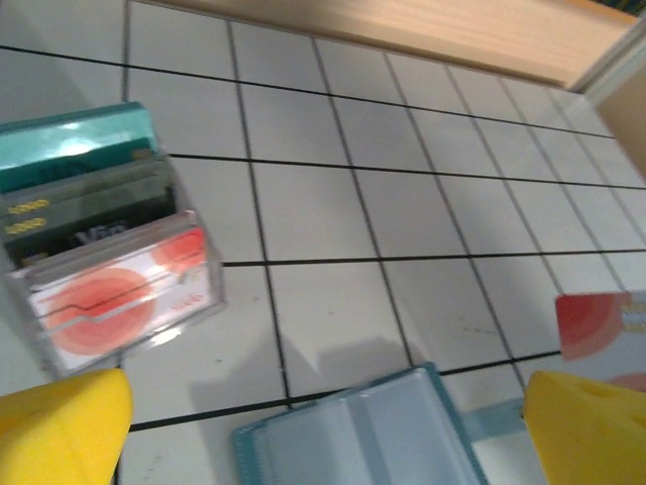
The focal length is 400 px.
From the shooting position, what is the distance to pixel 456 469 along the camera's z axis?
26.5 cm

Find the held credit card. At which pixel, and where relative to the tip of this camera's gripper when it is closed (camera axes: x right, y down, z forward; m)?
(601,323), offset (0.112, -0.002, 0.066)

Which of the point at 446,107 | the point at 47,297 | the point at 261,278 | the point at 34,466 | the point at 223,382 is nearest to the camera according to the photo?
the point at 34,466

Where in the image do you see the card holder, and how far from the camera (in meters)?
[373,429], 0.259 meters

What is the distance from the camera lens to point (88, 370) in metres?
0.229

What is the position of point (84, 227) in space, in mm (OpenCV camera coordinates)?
(-130, -9, 218)

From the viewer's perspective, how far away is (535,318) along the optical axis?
0.371 m

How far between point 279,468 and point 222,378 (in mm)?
63

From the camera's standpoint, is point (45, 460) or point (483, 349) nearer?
point (45, 460)

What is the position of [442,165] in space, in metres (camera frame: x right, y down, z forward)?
(0.133, -0.087, 0.438)

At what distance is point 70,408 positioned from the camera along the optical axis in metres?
0.073

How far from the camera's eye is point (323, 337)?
288 mm

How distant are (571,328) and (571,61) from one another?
2.206 feet

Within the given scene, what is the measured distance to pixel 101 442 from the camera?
8.3 cm

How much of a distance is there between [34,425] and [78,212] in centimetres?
17.6

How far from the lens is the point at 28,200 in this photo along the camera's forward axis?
198mm

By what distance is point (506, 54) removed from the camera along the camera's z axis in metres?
0.609

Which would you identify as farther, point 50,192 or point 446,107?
point 446,107

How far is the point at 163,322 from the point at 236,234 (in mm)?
89
